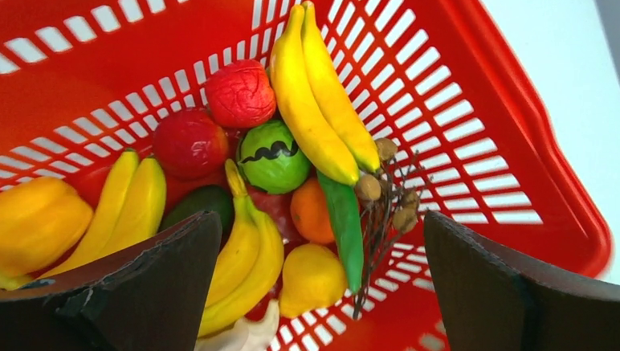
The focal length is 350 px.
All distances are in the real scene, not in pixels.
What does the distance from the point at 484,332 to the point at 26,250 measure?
1.205 ft

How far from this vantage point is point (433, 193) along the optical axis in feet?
1.083

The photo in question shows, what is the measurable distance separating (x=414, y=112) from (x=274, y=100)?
5.17 inches

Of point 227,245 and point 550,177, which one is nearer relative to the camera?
point 550,177

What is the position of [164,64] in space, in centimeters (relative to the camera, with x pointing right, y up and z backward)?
(-11.9, 8.9, -28.2)

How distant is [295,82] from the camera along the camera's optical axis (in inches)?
12.75

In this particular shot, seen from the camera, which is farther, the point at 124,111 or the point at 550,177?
the point at 124,111

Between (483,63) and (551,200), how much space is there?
0.339ft

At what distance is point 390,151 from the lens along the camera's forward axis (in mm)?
329

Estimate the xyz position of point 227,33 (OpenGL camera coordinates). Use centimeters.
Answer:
(-7.0, 11.9, -29.1)

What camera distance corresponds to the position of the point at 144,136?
0.361 meters

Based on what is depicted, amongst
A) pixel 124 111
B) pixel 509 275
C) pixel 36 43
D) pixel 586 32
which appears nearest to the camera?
pixel 509 275

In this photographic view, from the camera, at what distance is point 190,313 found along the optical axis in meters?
0.117

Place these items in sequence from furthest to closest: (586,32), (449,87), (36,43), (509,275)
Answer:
1. (586,32)
2. (449,87)
3. (36,43)
4. (509,275)

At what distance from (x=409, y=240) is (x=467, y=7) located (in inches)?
8.77

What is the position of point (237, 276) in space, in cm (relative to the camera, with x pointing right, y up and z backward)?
(-6.9, -9.6, -32.7)

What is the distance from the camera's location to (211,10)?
0.838 ft

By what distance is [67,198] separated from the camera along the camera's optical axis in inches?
12.80

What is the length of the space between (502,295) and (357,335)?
0.239m

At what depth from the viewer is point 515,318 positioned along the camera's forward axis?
0.074 metres

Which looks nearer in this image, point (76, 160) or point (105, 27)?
point (105, 27)

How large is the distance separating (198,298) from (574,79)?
66.6 cm

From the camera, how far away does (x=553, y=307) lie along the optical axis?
0.061 meters
